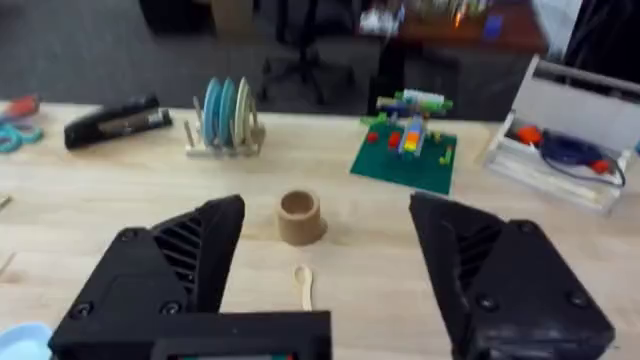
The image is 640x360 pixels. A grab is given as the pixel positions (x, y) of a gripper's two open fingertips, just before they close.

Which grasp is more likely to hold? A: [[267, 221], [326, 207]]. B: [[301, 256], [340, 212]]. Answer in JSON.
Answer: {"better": "A", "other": "slips"}

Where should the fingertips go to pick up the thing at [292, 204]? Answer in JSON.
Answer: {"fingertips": [[270, 221], [328, 216]]}

